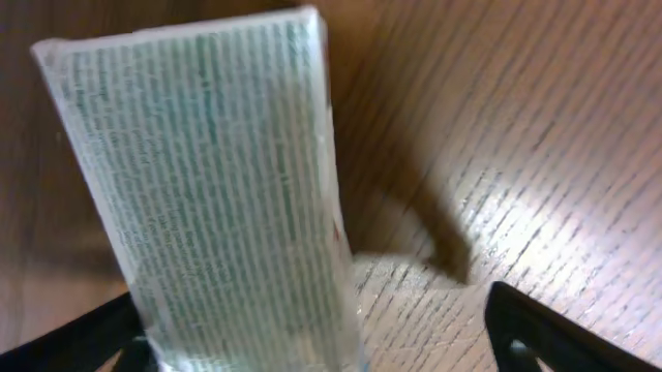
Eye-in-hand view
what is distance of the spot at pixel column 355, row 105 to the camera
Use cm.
8.6 cm

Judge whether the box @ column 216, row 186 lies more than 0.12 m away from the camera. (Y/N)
N

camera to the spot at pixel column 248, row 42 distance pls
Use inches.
2.6 in

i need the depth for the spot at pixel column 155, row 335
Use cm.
8.4 cm

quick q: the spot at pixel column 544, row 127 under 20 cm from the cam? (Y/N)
Y

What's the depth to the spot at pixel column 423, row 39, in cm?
8.1 cm

